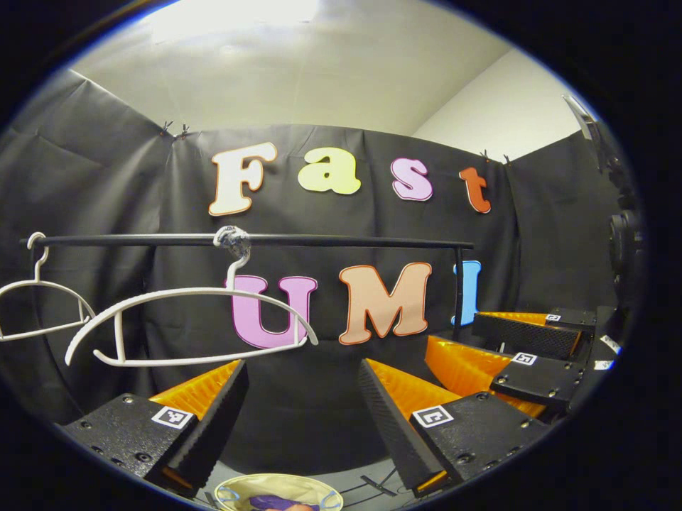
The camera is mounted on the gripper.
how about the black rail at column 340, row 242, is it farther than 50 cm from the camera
nope
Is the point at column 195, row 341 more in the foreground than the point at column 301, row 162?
yep
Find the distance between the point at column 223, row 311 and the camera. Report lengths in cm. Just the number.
64.6
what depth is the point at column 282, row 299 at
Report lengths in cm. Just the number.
67.6
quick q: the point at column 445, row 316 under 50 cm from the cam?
nope
